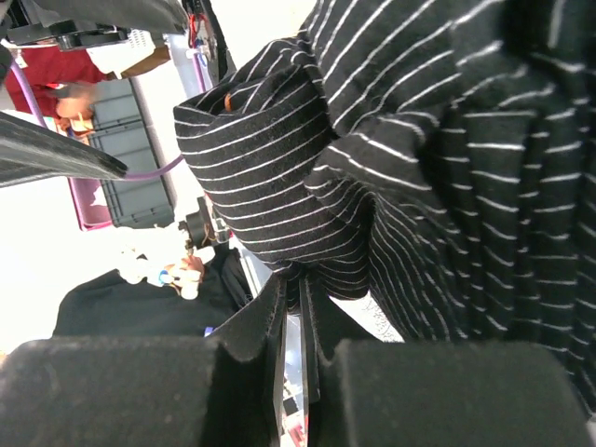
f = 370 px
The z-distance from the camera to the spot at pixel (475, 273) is 78 millimeters.
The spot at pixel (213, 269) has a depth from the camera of 1130 millimeters.
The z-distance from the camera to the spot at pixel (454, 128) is 71 millimeters.
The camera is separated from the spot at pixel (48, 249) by 2247 millimeters.
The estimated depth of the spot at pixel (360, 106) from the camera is 91 millimeters.
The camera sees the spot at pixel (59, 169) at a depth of 113 millimeters.
